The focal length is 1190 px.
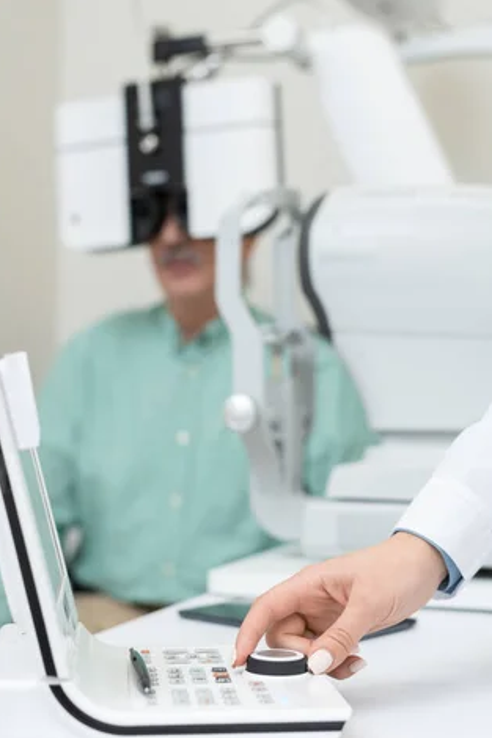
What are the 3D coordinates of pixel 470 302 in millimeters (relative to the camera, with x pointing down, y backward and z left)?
(-82, -1451, -275)

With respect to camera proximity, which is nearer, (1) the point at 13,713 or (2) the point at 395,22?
(1) the point at 13,713

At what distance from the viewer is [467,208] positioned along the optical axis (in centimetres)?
144

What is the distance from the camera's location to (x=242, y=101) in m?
1.78

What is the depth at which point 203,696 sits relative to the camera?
33.5 inches

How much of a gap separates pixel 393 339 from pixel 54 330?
61.3 inches

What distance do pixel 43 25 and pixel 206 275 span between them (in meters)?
0.93

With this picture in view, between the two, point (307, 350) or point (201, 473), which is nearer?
point (307, 350)

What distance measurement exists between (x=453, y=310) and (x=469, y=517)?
1.63 ft

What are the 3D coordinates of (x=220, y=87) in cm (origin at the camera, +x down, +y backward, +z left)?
(-43, -179, 4)

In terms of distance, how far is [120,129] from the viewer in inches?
73.8

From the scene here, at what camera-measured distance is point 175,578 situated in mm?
2193

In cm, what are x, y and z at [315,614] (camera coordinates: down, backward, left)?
(21, -102, -6)

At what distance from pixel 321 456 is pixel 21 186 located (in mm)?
1069

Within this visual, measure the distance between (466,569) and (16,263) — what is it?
6.38 feet

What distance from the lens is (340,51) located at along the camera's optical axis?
174 cm

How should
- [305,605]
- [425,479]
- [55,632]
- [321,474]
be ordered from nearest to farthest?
[55,632] → [305,605] → [425,479] → [321,474]

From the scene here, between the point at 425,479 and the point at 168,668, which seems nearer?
the point at 168,668

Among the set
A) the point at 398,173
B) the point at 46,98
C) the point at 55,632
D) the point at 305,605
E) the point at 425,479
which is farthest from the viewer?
the point at 46,98

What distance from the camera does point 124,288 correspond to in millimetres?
2860

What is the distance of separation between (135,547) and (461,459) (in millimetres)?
1290

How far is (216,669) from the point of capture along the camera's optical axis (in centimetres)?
93

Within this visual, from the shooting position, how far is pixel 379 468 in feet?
4.88
